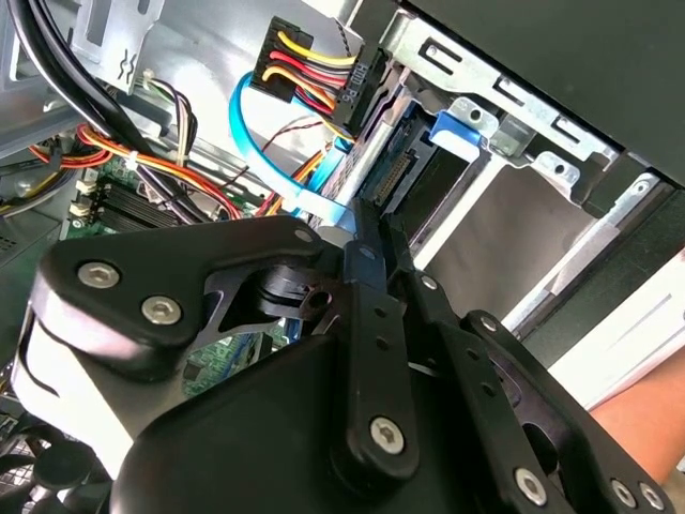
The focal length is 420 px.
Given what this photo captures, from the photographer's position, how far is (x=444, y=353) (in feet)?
0.307

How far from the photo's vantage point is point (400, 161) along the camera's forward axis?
0.154 m

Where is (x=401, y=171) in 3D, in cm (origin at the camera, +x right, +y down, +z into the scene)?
(2.2, -3.0, 15.5)

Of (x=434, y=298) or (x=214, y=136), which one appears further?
(x=214, y=136)

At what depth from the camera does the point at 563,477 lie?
85mm

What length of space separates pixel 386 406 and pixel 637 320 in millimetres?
396

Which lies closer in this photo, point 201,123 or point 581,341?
point 581,341

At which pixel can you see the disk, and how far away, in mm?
(401, 172), 155 mm

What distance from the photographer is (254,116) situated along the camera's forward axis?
293 millimetres

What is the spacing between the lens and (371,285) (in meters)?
0.109

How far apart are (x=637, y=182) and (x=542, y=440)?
0.302ft

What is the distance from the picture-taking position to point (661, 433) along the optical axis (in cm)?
38.8

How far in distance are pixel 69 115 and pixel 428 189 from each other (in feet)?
0.717

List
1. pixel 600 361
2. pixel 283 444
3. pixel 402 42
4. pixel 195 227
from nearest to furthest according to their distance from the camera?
pixel 283 444 < pixel 195 227 < pixel 402 42 < pixel 600 361

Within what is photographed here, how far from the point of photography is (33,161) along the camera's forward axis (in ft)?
0.925

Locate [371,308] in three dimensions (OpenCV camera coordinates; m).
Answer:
(0.007, 0.012, 0.095)

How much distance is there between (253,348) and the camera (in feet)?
1.117

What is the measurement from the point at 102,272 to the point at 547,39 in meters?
0.119
